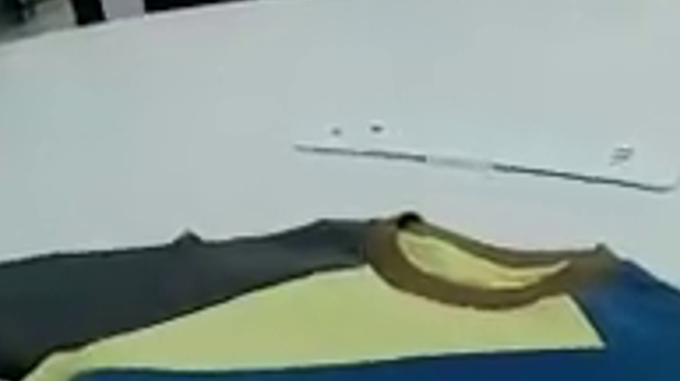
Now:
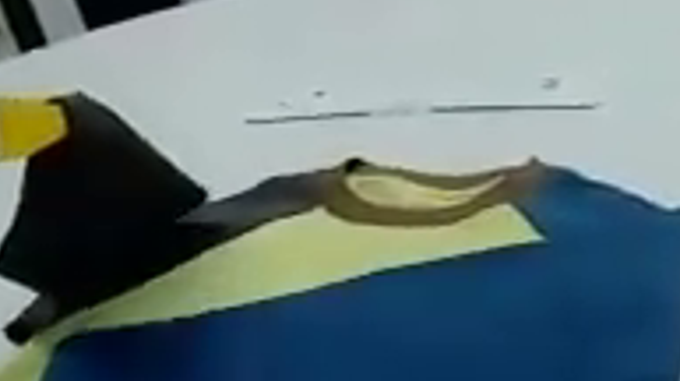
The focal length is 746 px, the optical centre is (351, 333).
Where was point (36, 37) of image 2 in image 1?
[95, 10]
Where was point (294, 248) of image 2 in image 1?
[334, 310]
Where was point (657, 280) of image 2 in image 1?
out of view
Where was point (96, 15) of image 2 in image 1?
out of view
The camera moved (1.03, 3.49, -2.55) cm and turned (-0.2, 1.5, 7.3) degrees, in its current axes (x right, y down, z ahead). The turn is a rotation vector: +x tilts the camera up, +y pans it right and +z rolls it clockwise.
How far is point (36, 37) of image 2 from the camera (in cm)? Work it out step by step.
In image 1: (95, 10)
Lens distortion: too large to triangulate
Depth ≈ 318.1 cm
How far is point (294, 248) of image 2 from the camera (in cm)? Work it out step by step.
In image 1: (334, 310)
Lens distortion: small
Corrected for the turn = (334, 310) rotated by (0.2, -1.5, -7.3) degrees = (312, 311)
Parallax in y = 311 − 248 = 63 px
Pixels from centre = 311 − 333 = -22 px
Depth = (focal length × move down − pixels from centre × move ahead) / parallax = (746 × 3.49 − (-22) × (-2.55)) / 63 = (2603.54 − 56.1) / 63 = 2547.44 / 63 = 40.4 cm
